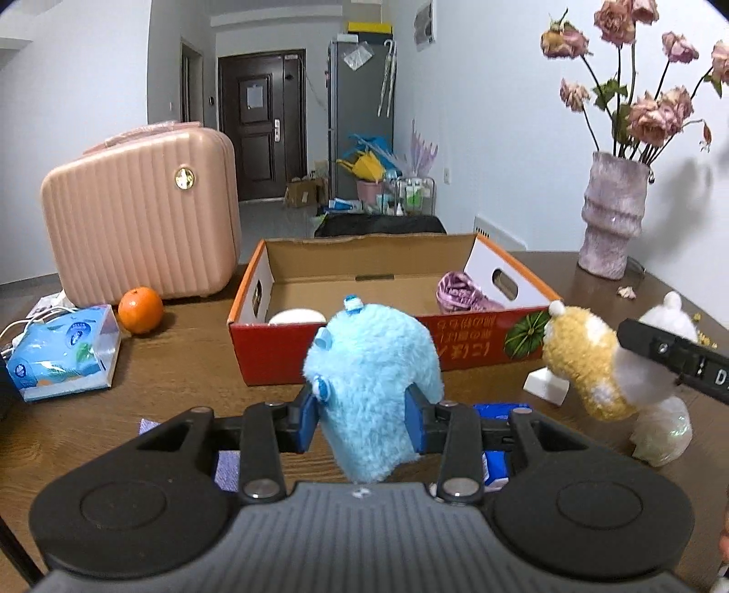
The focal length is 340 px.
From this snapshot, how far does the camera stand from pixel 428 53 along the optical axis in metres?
1.717

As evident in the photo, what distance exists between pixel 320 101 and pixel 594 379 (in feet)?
15.347

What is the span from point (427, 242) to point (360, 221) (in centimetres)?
78.1

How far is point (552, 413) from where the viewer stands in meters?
0.269

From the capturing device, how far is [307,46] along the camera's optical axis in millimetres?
3457

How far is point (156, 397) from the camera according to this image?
0.282 m

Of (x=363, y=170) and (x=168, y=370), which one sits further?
(x=363, y=170)

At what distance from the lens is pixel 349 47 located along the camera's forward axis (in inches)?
88.92

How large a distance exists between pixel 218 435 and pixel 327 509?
0.173 ft

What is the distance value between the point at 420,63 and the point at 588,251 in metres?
2.021

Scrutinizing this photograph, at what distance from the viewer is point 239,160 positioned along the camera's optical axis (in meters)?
4.088

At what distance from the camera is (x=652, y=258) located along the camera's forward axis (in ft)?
1.922

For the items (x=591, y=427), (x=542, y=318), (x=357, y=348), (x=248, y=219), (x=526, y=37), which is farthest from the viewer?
(x=248, y=219)

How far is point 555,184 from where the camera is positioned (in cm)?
93.5

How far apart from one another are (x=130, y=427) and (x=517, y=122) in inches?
54.95

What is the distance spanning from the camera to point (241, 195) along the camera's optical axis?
14.201ft

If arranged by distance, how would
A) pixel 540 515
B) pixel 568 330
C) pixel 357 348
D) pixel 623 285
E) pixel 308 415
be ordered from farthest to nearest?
pixel 623 285, pixel 568 330, pixel 357 348, pixel 308 415, pixel 540 515

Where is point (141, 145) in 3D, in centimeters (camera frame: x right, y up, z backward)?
(-27.6, 19.9, -32.5)

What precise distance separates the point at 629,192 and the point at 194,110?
401.5 centimetres

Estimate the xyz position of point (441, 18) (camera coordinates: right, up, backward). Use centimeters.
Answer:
(45.3, 165.5, -141.5)

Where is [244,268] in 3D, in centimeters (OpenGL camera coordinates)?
(-19.9, 6.1, -54.7)

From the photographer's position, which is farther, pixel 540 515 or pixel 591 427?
pixel 591 427

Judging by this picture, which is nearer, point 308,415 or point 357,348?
point 308,415
